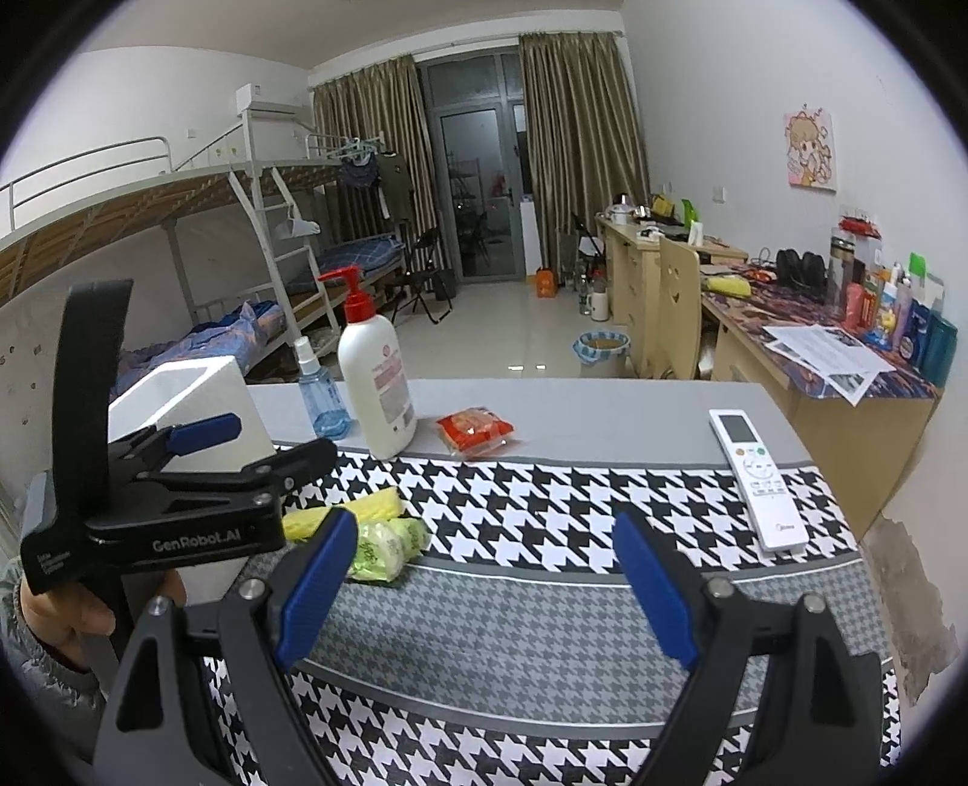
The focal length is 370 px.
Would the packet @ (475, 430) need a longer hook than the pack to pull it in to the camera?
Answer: Yes.
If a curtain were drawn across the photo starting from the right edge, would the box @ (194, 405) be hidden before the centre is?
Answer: No.
